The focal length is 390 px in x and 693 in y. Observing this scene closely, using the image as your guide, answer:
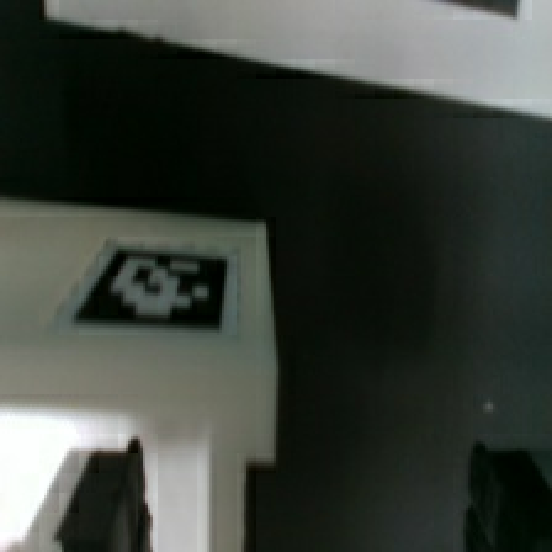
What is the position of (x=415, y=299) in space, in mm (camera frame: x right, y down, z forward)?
(35, 4, 101)

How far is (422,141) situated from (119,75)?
72 mm

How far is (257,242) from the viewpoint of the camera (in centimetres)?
8.6

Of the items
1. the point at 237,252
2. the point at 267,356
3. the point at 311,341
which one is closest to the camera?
the point at 267,356

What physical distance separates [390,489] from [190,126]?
0.08 meters

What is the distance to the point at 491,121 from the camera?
0.10m

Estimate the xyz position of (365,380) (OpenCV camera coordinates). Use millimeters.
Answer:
(23, 16, 104)

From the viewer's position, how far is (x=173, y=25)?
0.09 meters

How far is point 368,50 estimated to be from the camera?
9.0 cm

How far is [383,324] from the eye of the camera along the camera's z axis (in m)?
0.10

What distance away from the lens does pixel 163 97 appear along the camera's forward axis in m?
0.09

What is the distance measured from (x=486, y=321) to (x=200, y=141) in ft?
0.25

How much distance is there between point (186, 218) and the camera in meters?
0.09

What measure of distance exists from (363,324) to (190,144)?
5.0 centimetres

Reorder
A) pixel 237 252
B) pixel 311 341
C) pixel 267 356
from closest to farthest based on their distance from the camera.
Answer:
1. pixel 267 356
2. pixel 237 252
3. pixel 311 341

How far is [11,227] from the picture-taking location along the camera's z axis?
0.261 ft

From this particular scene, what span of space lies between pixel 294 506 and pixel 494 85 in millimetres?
79

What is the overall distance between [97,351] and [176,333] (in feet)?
0.03

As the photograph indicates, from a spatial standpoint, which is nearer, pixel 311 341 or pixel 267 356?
pixel 267 356

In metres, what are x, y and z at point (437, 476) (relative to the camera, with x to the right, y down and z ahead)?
(0.043, 0.032, 0.108)

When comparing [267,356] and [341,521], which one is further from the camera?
[341,521]

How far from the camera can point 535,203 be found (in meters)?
0.10
